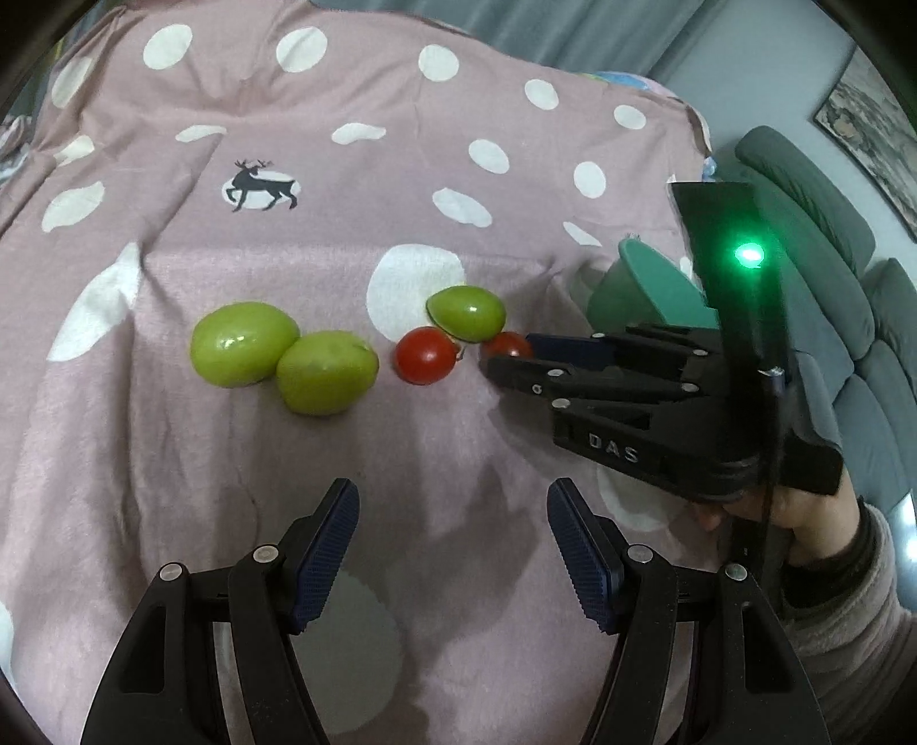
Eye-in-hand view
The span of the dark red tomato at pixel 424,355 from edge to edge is 32 millimetres.
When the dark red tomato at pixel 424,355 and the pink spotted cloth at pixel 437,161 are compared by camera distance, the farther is the pink spotted cloth.
